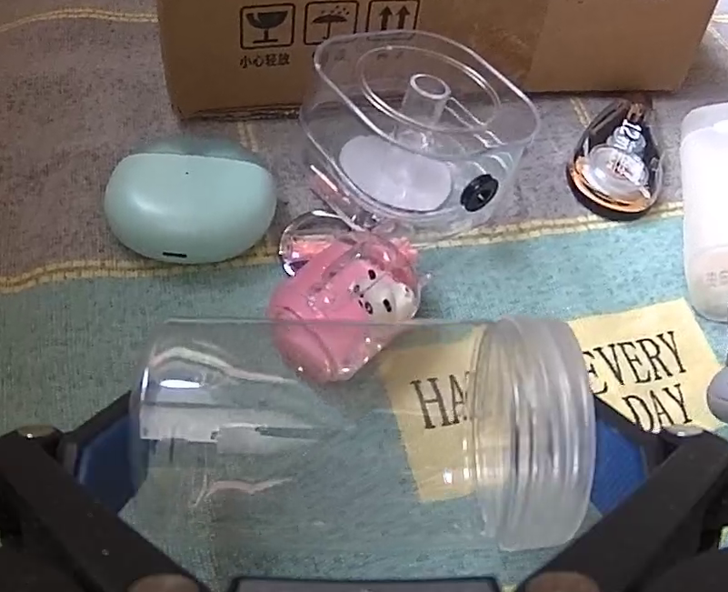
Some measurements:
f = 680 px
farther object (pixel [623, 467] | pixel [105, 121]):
Pixel [105, 121].
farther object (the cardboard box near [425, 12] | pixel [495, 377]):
The cardboard box near [425, 12].
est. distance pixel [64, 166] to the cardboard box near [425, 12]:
15.3 cm.
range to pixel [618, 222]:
26.1 cm.
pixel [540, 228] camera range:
25.4 cm.
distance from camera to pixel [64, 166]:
24.3 cm.
